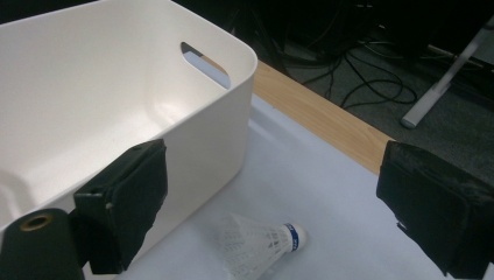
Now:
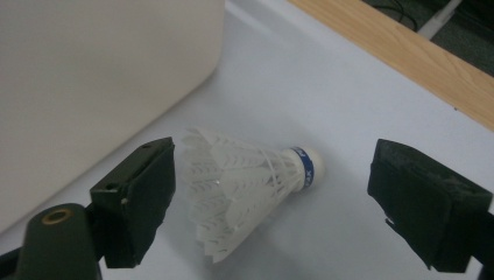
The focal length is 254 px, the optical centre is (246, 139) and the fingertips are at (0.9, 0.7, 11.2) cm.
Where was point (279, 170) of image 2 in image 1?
[276, 239]
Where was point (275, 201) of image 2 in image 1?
[274, 258]
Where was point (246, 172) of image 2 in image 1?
[256, 239]
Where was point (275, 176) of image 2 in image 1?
[274, 243]
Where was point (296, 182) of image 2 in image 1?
[287, 246]
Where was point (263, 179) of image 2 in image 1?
[266, 244]
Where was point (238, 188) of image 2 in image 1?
[252, 249]
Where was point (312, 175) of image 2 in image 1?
[298, 242]
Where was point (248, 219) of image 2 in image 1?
[258, 269]
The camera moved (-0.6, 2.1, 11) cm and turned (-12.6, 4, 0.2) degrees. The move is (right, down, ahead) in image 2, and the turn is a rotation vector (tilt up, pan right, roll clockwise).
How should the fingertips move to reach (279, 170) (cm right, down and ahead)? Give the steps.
Same point in image 1: (276, 239)
Lens distortion: small
Without the rotation = (276, 239) rotated by (12.6, -4, -0.2) degrees = (257, 178)
Parallax in x = 257 - 279 = -22 px
Pixels from centre = 257 - 246 = 11 px
Depth = (focal length * move right - pixels from centre * move ahead) / parallax = (254 * (-0.6) - 11 * 11) / (-22) = (-152.4 - 121) / (-22) = -273.4 / (-22) = 12.4 cm
Right of the camera = (x - centre x) * depth / focal length = (279 - 246) * 12.4 / 254 = 1.6 cm
Down from the camera = (y - centre y) * depth / focal length = (170 - 139) * 12.4 / 254 = 1.5 cm
From the fingertips = (right, down, depth) - fingertips = (1.6, 1.5, 12.4) - (0.9, 0.7, 11.2) = (0.7, 0.8, 1.2) cm
If I closed now, would that point be between the fingertips? maybe
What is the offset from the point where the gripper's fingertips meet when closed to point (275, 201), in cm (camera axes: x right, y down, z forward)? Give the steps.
Same point in image 1: (274, 258)
Lens distortion: small
Without the rotation = (274, 258) rotated by (12.6, -4, -0.2) degrees = (255, 195)
Parallax in x = 255 - 275 = -20 px
Pixels from centre = 255 - 246 = 9 px
Depth = (focal length * move right - pixels from centre * move ahead) / parallax = (254 * (-0.6) - 9 * 11) / (-20) = (-152.4 - 99) / (-20) = -251.4 / (-20) = 12.6 cm
Right of the camera = (x - centre x) * depth / focal length = (275 - 246) * 12.6 / 254 = 1.4 cm
Down from the camera = (y - centre y) * depth / focal length = (201 - 139) * 12.6 / 254 = 3.1 cm
From the fingertips = (right, down, depth) - fingertips = (1.4, 3.1, 12.6) - (0.9, 0.7, 11.2) = (0.5, 2.4, 1.4) cm
If I closed now, would that point be between the fingertips? no
